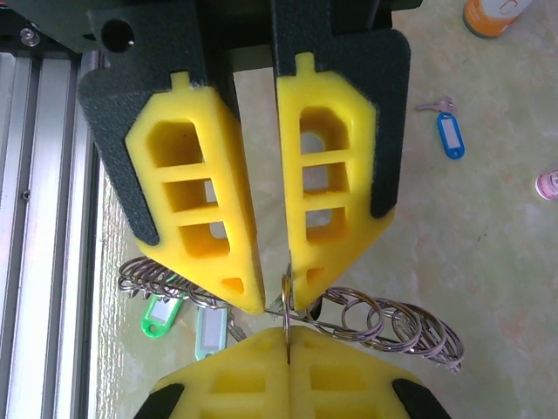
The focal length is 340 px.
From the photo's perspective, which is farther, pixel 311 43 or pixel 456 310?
pixel 456 310

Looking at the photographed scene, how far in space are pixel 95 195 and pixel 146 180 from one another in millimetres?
231

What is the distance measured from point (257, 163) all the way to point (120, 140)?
22.9cm

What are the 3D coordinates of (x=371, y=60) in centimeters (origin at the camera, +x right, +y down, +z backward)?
(1.8, -2.9, -6.5)

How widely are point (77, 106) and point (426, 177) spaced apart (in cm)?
31.9

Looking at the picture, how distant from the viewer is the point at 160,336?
0.828 feet

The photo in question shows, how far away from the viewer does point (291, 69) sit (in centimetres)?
6.5

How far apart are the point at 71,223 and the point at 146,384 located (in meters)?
0.135

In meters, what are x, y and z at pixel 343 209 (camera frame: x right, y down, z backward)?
(0.015, 0.000, -0.081)

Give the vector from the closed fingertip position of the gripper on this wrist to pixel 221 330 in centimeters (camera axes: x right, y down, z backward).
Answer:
(-4.8, 5.5, -16.6)

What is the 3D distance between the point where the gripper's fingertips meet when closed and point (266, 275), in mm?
185

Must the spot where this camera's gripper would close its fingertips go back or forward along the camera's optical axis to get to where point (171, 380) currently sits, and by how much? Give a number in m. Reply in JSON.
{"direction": "back", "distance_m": 0.027}

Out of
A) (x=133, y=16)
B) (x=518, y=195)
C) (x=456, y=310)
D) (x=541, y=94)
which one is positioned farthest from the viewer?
(x=541, y=94)

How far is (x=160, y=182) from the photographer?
7.4 cm

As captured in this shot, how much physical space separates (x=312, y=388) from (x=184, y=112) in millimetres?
59

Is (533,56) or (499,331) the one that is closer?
(499,331)

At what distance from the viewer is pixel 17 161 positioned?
0.870ft

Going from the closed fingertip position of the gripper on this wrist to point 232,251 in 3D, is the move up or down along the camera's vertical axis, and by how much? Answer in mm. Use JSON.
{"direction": "up", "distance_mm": 26}

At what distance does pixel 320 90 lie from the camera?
0.067 meters

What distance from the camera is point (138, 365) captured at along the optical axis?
246 millimetres

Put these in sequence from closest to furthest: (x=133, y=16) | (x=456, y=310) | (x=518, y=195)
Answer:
1. (x=133, y=16)
2. (x=456, y=310)
3. (x=518, y=195)

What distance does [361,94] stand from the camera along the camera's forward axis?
0.223 feet

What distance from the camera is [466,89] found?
355 mm

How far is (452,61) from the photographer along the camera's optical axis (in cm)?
36.0

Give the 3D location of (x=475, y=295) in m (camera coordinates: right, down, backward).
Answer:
(0.175, 0.077, -0.303)

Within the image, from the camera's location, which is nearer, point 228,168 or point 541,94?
point 228,168

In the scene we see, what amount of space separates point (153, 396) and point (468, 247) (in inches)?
12.60
